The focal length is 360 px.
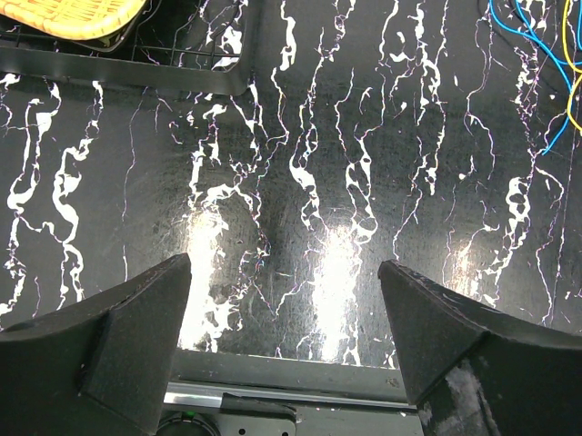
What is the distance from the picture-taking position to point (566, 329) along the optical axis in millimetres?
356

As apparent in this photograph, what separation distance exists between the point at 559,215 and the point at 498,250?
7.4cm

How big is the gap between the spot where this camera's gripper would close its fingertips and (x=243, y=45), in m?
0.19

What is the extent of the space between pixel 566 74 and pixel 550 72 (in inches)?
0.64

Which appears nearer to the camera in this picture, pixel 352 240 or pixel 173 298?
pixel 173 298

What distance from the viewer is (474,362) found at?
0.08m

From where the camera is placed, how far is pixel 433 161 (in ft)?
1.14

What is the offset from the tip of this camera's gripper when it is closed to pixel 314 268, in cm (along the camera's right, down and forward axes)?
(2.3, 2.6, 19.0)

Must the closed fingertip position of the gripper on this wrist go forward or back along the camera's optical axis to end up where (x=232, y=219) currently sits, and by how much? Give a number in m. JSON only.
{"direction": "forward", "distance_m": 0.185}

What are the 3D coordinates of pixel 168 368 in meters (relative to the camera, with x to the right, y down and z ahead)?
(-0.042, 0.050, 0.120)

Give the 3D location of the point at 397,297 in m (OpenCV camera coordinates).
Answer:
(0.039, 0.028, 0.131)

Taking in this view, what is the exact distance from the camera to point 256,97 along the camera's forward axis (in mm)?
336

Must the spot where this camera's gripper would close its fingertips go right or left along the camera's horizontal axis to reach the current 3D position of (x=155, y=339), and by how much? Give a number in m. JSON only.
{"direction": "left", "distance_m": 0.040}

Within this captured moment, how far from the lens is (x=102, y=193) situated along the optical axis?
1.072 ft

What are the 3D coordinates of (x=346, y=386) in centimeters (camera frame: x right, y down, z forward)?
(5.4, 16.2, 34.6)

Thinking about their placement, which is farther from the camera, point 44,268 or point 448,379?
point 44,268

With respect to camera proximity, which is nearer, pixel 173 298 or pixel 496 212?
pixel 173 298

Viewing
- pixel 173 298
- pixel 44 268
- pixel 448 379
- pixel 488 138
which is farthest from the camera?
pixel 488 138

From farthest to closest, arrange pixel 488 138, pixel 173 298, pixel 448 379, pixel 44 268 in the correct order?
pixel 488 138 > pixel 44 268 > pixel 173 298 > pixel 448 379

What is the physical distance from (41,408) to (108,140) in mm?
315

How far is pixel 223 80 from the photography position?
0.927 feet

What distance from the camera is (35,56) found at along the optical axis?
0.28 meters

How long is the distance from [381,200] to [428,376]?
0.832 feet

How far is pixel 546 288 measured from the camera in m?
0.35

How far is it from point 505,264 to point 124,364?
36.8 centimetres

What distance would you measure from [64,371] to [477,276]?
1.201 feet

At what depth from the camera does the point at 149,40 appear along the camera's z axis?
32.8 centimetres
